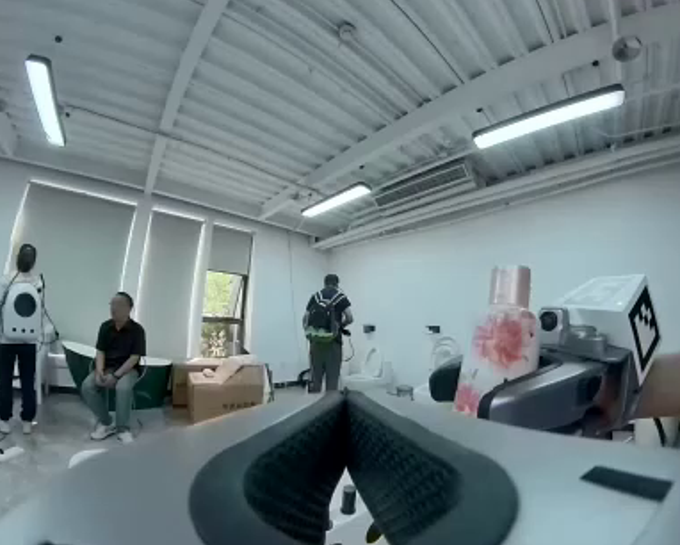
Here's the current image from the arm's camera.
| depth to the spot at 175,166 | 3.2 m |
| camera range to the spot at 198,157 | 3.0 m |
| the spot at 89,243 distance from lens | 3.0 m |
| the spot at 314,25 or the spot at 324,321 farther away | The spot at 324,321 |
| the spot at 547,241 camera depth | 2.8 m |
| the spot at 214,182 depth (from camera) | 3.7 m |
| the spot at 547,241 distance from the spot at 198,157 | 4.5 m |
